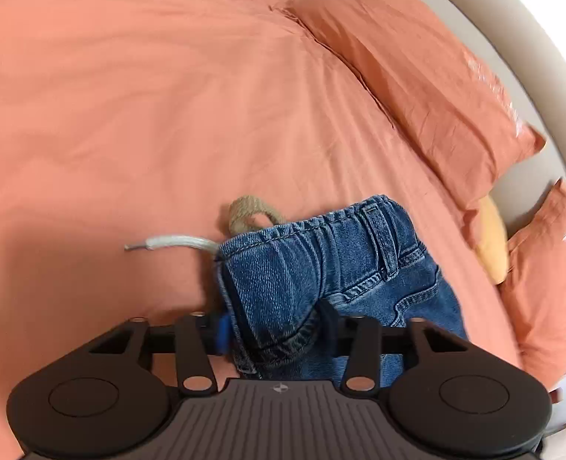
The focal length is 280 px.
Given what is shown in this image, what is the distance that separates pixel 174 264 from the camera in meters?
0.12

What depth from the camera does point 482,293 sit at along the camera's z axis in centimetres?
43.7

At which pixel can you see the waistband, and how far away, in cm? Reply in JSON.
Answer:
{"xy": [315, 256], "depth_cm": 15.1}

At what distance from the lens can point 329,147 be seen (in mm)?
274

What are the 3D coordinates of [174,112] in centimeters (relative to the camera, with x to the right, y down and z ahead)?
(-7.3, -8.0, 16.3)

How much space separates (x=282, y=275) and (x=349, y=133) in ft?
0.82

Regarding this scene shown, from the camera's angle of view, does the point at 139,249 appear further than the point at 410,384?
Yes

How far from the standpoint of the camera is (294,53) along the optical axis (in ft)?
1.13

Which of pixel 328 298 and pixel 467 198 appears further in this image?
pixel 467 198

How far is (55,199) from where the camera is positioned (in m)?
0.10

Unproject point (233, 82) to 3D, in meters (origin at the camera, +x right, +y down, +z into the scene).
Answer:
(-0.044, -0.133, 0.219)

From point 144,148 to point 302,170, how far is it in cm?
12.8

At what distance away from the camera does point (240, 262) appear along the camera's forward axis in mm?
127

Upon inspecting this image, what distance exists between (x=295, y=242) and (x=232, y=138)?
93 millimetres

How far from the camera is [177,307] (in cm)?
11.6

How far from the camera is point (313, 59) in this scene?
0.38 metres

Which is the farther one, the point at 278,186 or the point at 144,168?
the point at 278,186

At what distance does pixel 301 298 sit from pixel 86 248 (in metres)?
0.11
